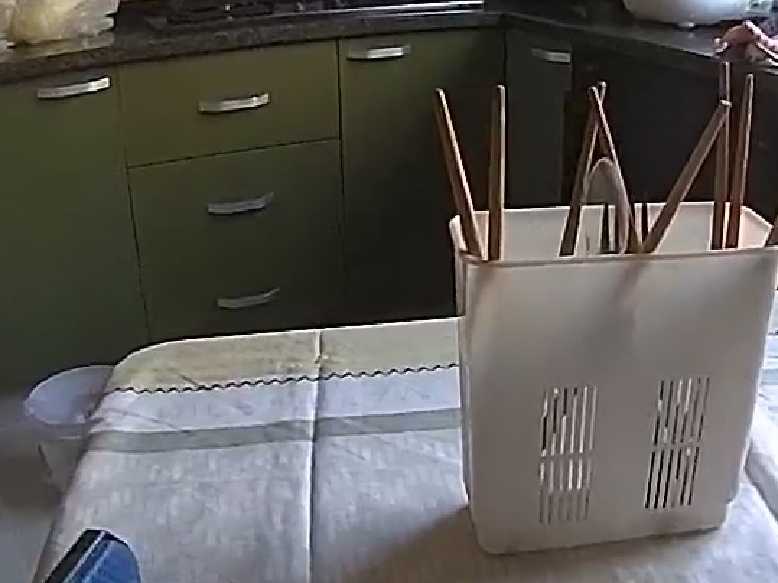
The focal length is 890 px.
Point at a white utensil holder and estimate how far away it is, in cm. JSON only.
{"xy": [609, 375], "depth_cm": 38.9}
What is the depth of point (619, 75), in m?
1.62
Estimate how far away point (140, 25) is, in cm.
178.4
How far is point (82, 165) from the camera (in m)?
1.65
